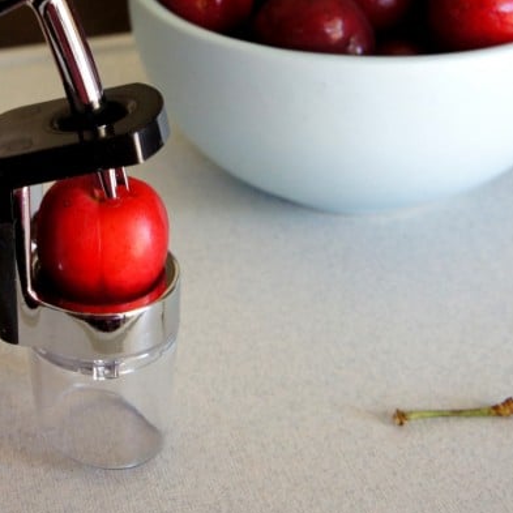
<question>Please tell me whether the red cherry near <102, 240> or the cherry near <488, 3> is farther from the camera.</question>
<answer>The cherry</answer>
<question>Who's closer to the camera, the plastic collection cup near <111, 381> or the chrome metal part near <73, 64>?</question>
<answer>The chrome metal part</answer>
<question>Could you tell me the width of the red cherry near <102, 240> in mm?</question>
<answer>About 26 mm</answer>
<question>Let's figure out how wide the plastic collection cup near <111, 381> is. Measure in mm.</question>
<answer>About 31 mm</answer>
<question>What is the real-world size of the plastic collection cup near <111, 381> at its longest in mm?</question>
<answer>About 47 mm</answer>
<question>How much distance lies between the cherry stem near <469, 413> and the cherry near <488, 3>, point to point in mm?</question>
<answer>About 94 mm</answer>
